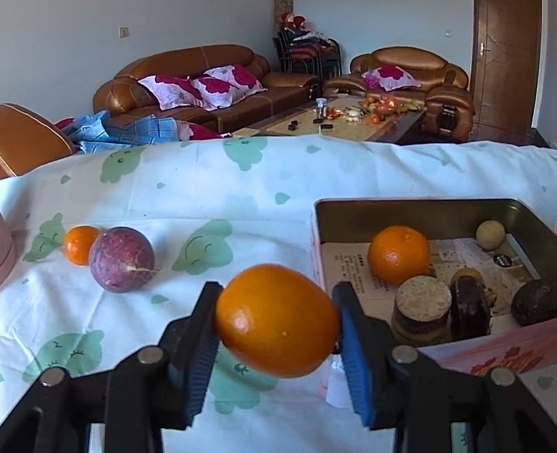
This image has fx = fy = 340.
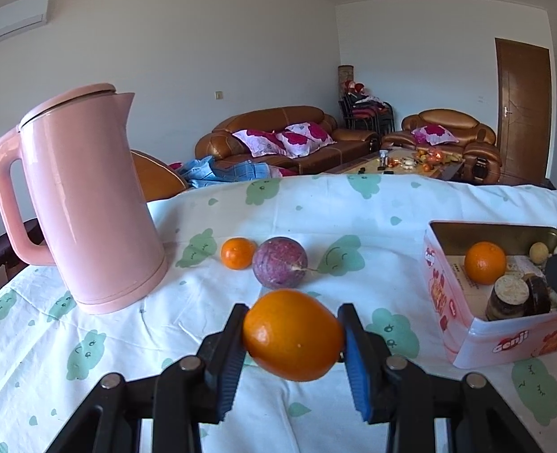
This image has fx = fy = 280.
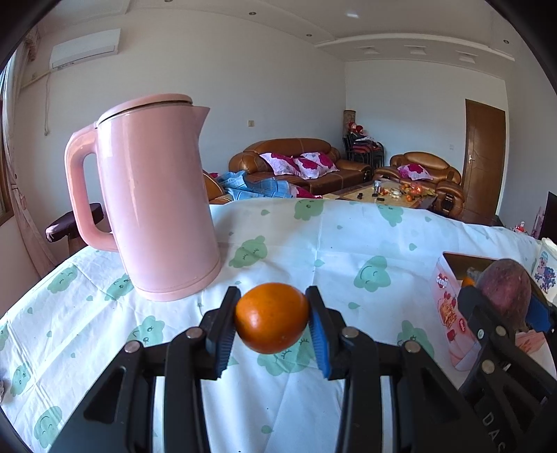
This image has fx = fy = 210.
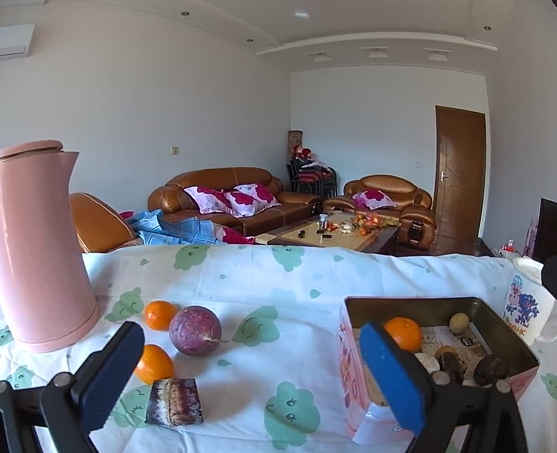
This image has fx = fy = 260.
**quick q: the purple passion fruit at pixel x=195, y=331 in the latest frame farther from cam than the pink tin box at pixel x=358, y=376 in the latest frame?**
yes

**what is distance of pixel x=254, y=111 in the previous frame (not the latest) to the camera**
~8 ft

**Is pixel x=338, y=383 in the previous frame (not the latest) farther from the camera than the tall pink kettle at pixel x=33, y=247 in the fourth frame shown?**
no

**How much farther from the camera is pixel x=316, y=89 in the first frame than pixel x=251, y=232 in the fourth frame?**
3 ft

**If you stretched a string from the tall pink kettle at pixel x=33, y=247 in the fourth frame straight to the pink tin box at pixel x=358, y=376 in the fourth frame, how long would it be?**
~1 ft

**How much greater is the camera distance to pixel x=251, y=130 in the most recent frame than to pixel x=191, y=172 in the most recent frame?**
~3 ft

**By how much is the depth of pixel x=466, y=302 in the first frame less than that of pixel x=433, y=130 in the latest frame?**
11 ft

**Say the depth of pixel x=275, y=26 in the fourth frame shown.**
~9 ft

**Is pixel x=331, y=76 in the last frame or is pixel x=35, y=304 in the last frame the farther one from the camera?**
pixel x=331, y=76 in the last frame

